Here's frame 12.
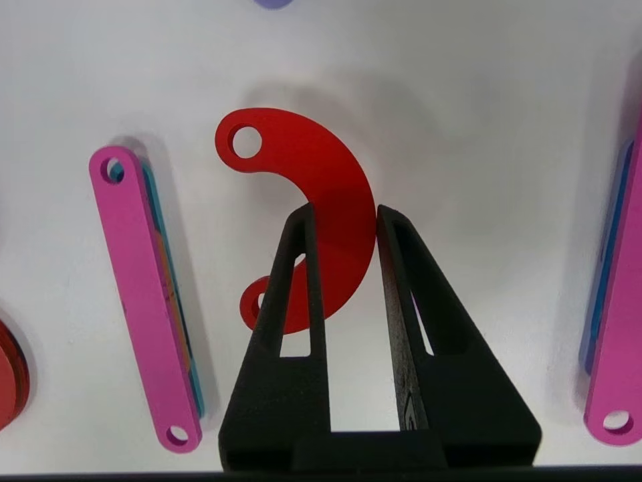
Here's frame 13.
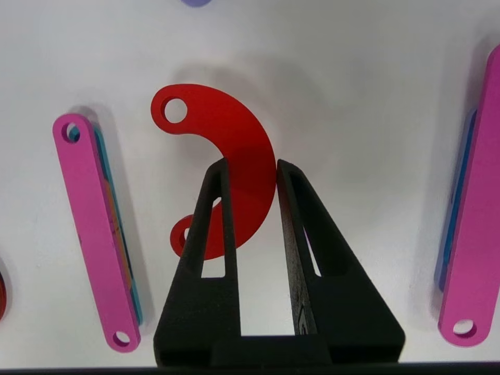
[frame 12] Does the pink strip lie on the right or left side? left
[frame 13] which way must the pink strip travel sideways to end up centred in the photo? right
